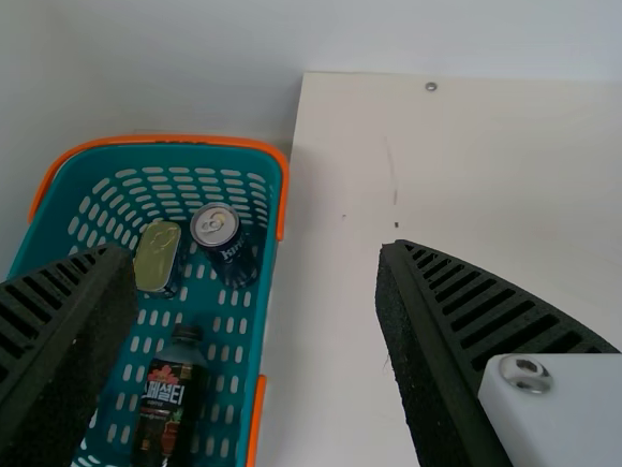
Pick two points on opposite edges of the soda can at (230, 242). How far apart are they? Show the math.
Actual size: about 4.8 cm
Edge pixels: (206, 254), (245, 235)
Size in pixels = sqrt((245 - 206)^2 + (254 - 235)^2) = 43 px
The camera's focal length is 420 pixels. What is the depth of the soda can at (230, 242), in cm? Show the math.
Depth = focal length * actual size / size in pixels = 420 * 4.8 / 43 = 46.9 cm
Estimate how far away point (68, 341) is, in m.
0.081
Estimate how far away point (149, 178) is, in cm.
55.6
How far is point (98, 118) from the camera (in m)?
0.662
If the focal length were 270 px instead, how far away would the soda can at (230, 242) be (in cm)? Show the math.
Depth = focal length * actual size / size in pixels = 270 * 4.8 / 43 = 30.1 cm
